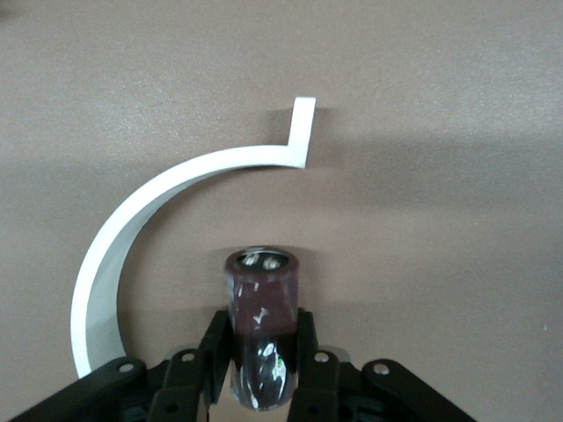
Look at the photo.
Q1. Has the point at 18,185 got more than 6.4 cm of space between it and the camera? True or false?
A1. true

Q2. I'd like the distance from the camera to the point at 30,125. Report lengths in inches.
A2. 5.9

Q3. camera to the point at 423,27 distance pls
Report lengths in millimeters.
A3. 134

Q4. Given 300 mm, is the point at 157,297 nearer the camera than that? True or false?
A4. true

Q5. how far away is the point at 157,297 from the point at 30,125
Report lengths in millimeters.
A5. 95

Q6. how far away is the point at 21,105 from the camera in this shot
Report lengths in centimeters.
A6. 14.7

